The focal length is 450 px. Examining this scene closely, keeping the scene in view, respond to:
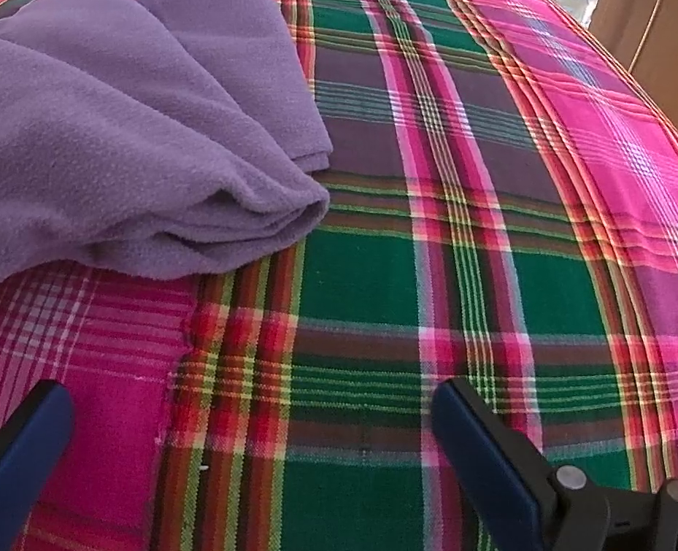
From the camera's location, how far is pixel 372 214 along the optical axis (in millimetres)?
162

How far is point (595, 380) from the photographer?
0.137 meters

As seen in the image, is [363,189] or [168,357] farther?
[363,189]

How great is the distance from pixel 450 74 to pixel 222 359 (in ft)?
0.669

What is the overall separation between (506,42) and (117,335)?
0.314 metres

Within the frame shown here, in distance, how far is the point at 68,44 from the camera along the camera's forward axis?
14.2cm

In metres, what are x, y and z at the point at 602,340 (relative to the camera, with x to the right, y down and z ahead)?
(0.100, 0.025, 0.147)

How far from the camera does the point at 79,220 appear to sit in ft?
0.301

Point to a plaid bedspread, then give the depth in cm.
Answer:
[512,195], 18.2 cm

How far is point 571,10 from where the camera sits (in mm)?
1487

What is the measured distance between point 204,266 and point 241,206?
0.020 meters

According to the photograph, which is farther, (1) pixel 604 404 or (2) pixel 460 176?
(2) pixel 460 176

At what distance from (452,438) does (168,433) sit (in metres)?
0.073

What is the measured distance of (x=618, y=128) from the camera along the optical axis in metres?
0.240

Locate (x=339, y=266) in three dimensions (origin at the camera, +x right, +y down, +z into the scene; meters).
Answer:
(0.000, -0.003, 0.147)

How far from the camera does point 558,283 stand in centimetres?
15.9

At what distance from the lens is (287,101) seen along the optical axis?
165 mm

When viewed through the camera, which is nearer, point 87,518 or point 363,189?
point 87,518
